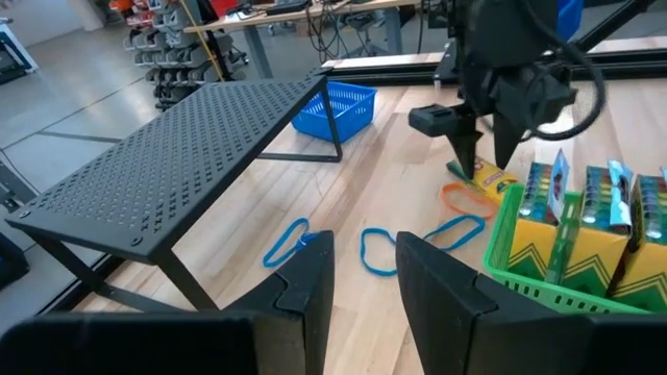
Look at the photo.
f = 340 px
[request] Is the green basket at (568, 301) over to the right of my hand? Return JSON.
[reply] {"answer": true}
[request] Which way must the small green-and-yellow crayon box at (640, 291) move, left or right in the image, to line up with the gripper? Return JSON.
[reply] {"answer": "left"}
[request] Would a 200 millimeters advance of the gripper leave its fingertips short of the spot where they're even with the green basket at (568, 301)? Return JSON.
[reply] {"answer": false}
